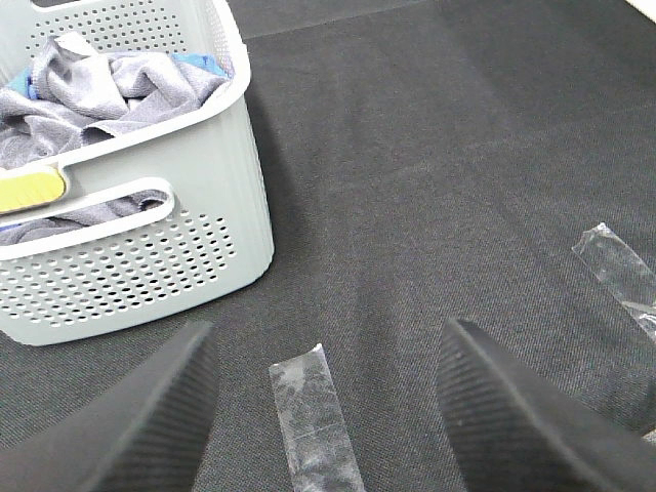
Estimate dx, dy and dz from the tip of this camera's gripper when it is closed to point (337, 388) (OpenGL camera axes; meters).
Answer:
(0.009, -0.091, -0.255)

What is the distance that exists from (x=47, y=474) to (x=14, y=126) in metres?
0.548

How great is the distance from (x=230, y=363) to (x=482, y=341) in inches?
12.74

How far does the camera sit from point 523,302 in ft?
1.341

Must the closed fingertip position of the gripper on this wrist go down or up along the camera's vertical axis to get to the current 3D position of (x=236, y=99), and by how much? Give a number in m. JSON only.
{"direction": "up", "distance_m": 0.105}

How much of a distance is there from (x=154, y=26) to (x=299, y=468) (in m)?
0.502

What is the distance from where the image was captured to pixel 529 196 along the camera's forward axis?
0.482 m

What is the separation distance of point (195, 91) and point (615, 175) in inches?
15.89

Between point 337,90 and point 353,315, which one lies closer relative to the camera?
point 353,315

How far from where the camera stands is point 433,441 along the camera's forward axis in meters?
0.346

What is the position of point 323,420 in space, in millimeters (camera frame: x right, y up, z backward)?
(-2, -140, -362)

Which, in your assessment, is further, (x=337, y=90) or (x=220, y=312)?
(x=337, y=90)

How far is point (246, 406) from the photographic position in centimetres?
37.4

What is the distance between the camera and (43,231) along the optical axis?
0.339 meters

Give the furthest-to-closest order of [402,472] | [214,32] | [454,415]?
[214,32], [402,472], [454,415]

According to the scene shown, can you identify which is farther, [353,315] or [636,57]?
[636,57]

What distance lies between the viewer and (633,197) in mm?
470

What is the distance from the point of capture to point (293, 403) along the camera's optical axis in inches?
14.65

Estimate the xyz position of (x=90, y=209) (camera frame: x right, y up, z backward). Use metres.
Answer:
(-0.150, 0.009, -0.324)

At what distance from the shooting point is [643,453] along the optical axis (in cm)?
6.7

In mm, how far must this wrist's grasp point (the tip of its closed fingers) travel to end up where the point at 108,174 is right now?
219

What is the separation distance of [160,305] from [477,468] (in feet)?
1.149

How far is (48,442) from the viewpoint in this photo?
0.070 m

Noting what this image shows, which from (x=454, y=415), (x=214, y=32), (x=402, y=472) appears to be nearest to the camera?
(x=454, y=415)

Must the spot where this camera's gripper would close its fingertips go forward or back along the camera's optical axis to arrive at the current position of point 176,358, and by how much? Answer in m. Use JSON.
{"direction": "back", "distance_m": 0.025}

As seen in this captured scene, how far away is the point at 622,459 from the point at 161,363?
7.4 cm

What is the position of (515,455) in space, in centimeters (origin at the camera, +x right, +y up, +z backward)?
(3.0, -3.7, -8.1)
